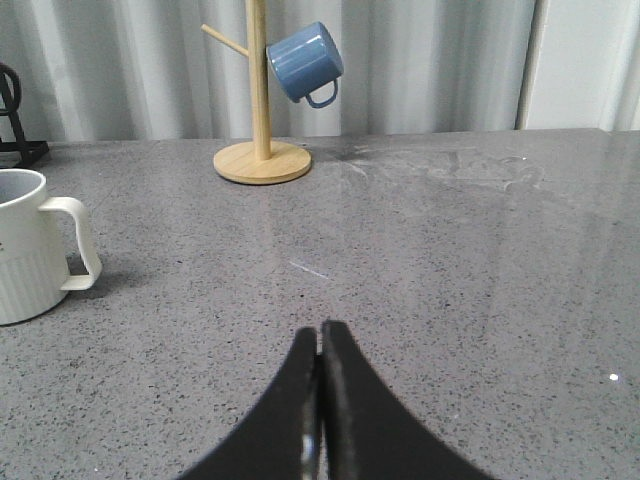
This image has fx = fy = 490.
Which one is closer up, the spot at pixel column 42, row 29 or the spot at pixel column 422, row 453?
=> The spot at pixel column 422, row 453.
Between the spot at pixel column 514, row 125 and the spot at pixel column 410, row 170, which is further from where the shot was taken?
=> The spot at pixel column 514, row 125.
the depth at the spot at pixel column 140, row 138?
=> 77.4 cm.
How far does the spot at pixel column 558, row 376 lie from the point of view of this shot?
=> 31.5 cm.
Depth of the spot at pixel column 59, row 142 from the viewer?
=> 75.0 cm.
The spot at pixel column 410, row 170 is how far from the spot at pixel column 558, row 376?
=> 35.6 cm.
